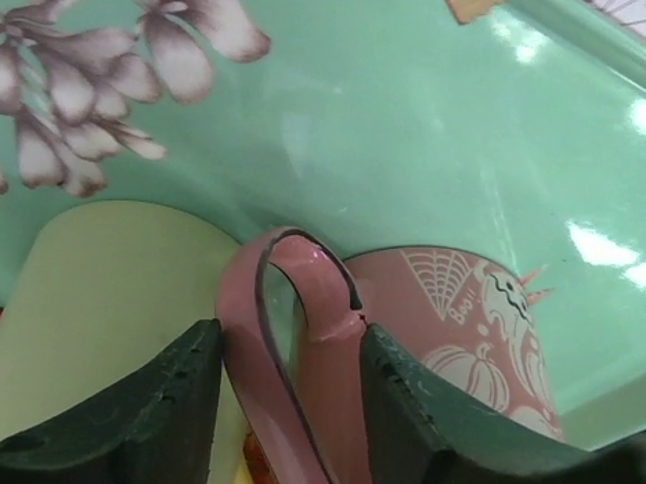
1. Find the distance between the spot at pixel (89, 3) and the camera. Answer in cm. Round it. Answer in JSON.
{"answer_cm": 13}
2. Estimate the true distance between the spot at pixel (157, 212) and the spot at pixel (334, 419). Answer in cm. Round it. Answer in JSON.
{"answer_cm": 8}
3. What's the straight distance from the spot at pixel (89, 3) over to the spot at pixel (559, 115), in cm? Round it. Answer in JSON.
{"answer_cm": 12}
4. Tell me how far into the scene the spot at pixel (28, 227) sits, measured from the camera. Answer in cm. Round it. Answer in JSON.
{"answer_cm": 19}
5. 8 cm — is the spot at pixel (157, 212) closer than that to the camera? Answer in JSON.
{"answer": false}
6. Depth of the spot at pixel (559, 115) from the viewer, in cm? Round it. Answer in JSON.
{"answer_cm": 16}
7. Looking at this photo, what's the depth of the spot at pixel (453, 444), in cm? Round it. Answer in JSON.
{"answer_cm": 7}
